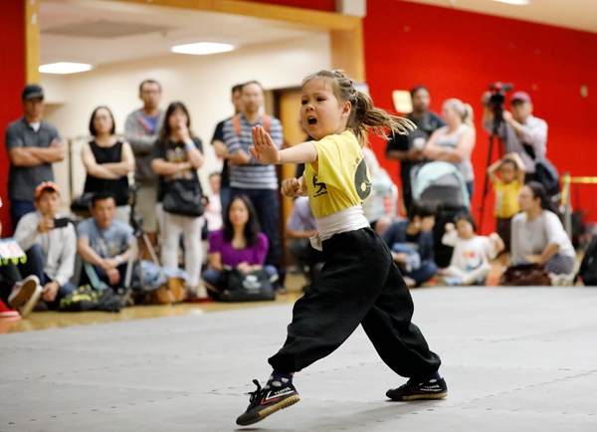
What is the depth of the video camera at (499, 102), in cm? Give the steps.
Endpoints: (506, 83), (495, 121)
Actual size: about 37.2 cm
Apparent size = sqrt((506 - 495)^2 + (121 - 83)^2) = 40 px
Focal length: about 1560 px
Depth = focal length * actual size / apparent size = 1560 * 37.2 / 40 = 1450.8 cm
